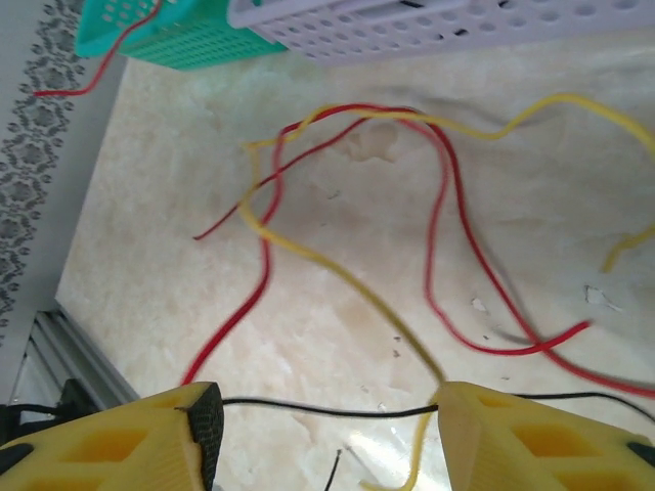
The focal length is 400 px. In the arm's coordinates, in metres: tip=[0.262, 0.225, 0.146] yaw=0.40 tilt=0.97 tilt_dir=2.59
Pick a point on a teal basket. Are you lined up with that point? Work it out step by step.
Teal basket: at (189, 36)
Where the gripper would land if lowered vertically: (509, 384)
Offset right in the image ≈ -0.193 m
Offset up in the image ≈ 0.270 m
Image right, in the arm's axes = (cos(yaw), sin(yaw)) = (cos(0.40), sin(0.40)) = (0.921, 0.389)
Image up, in the arm's axes = (-sin(yaw), cos(yaw)) = (-0.389, 0.921)
Move = offset right × image right + offset up × image up = -0.193 × (0.921, 0.389) + 0.270 × (-0.389, 0.921) = (-0.283, 0.174) m
New position = tip + move = (0.262, 0.225) + (-0.283, 0.174) = (-0.021, 0.399) m
Length of the move = √((-0.283)² + 0.174²) = 0.332 m
Lined up (within 0.02 m)? 0.332 ≥ 0.02, so no
